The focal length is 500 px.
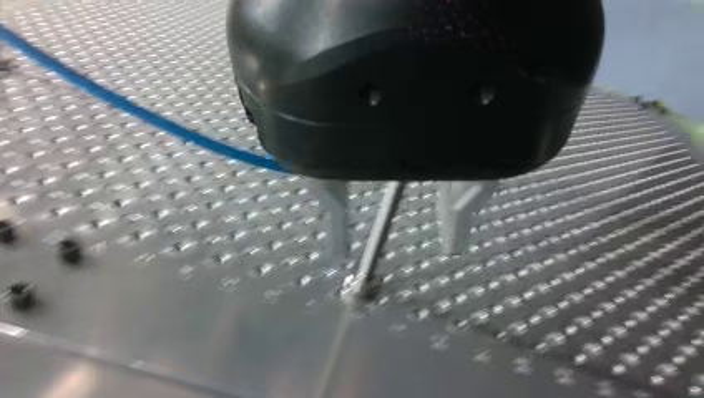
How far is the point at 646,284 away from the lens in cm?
32.1

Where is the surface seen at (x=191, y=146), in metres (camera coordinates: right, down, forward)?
(-0.106, -0.044, 0.324)

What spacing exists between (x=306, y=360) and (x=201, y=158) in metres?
0.165

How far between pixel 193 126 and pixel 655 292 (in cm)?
31.8

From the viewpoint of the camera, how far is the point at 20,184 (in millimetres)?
250

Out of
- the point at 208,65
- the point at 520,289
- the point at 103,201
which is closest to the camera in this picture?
the point at 103,201

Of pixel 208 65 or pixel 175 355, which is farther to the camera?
pixel 208 65

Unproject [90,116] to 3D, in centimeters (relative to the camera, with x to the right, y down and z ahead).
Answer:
(-17.1, -6.3, 32.5)

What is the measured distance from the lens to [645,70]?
1.020 m

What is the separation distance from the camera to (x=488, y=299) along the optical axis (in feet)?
0.878

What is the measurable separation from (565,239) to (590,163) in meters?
0.176

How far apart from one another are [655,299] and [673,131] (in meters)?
0.460

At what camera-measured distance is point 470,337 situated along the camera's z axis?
0.240m

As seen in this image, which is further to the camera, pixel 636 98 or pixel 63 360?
pixel 636 98

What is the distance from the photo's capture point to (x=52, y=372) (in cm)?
17.1

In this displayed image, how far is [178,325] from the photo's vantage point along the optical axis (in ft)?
0.661

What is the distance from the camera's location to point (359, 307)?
0.237m

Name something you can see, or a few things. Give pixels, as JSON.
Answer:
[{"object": "black housing", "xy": [415, 85]}]
